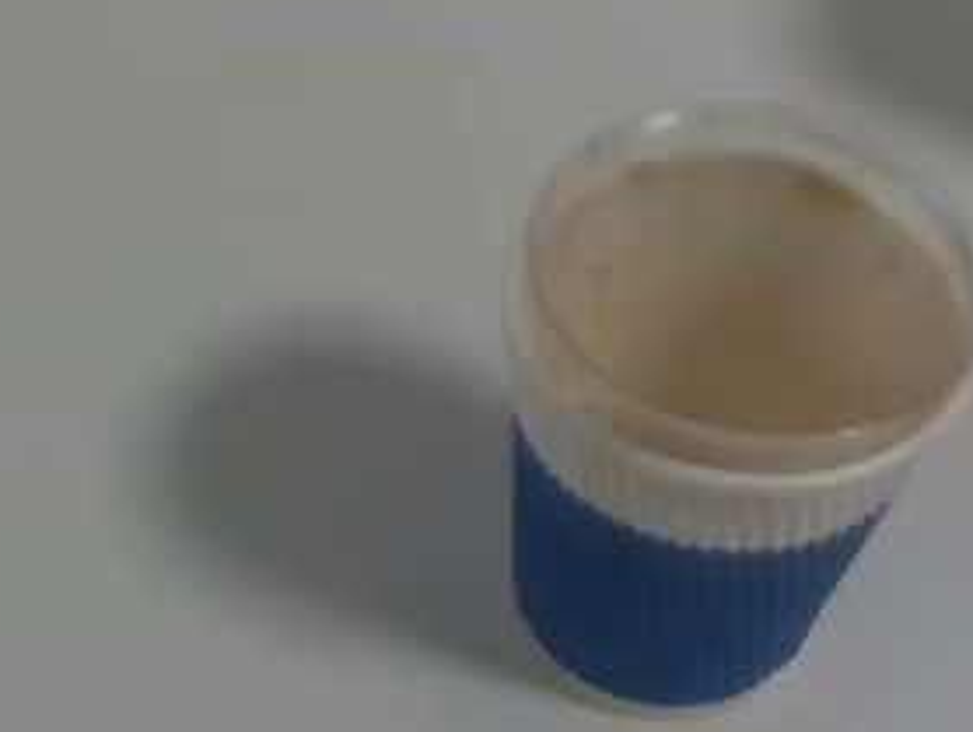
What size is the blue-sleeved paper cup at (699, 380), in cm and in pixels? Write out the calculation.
Physical size ≈ 10.7 cm
Opposite edges: (532, 629), (858, 144)
Apparent size = √((858 - 532)² + (629 - 144)²) = 584 px
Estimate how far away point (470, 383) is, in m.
0.458
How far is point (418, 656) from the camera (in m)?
0.413
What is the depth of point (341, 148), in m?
0.504
